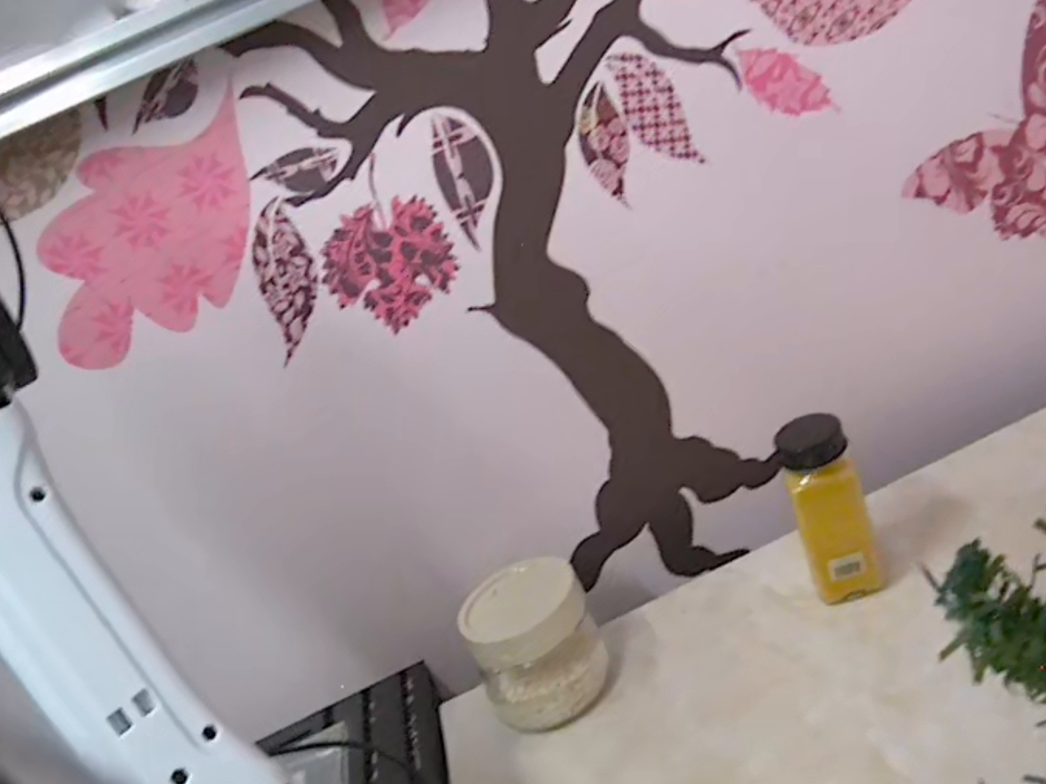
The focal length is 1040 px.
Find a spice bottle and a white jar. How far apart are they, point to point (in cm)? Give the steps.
Spice bottle: pixel (810, 447), depth ≈ 62.8 cm
White jar: pixel (531, 634), depth ≈ 63.1 cm
Offset across the image ≈ 19.9 cm
Depth offset = 63.1 - 62.8 = 0.3 cm
Total distance = √(offset across the image² + depth offset²) = √(19.9² + 0.3²) = 19.9 cm
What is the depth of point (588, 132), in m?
0.69
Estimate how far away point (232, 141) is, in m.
0.64
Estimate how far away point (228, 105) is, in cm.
63.1
